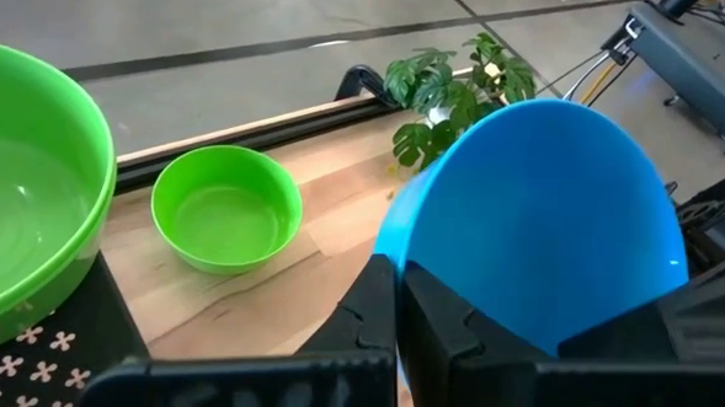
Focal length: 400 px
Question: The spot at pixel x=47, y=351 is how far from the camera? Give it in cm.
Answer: Around 14.6 cm.

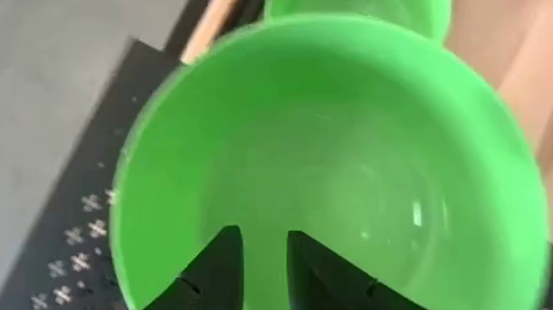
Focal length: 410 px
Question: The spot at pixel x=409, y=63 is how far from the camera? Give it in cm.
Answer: Around 12.4 cm.

